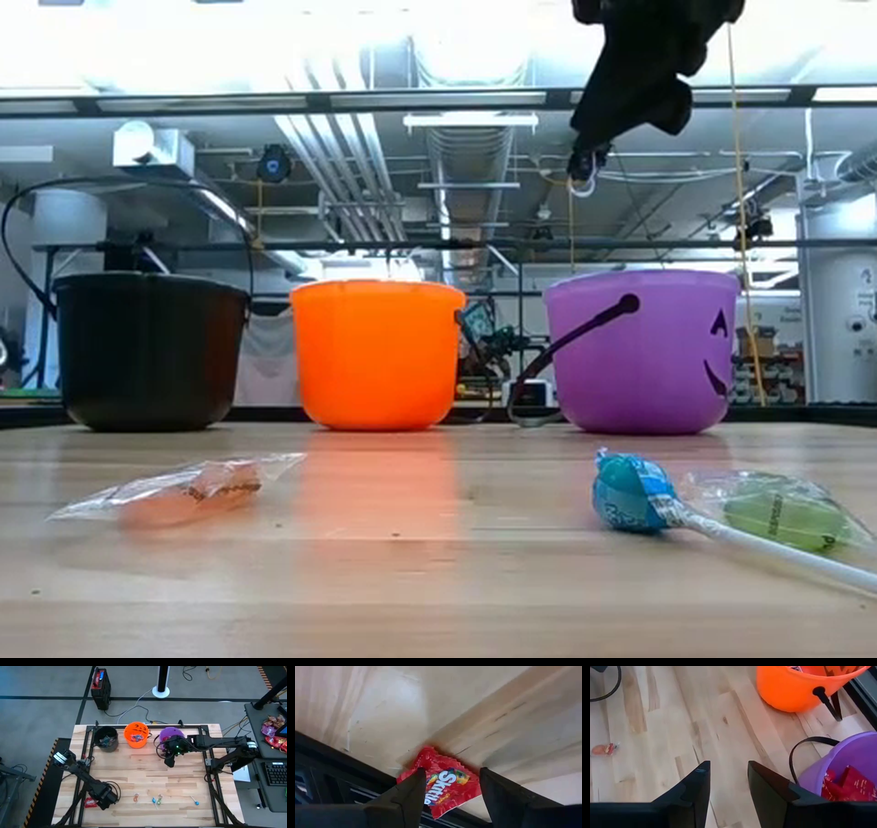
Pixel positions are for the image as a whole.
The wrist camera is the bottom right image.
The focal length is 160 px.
In the pointing direction, the distance still to close between the jaws and the purple bucket near (x=852, y=761) is 140 mm.
The off-center distance of the purple bucket near (x=852, y=761) from the gripper centerline is 208 mm right.
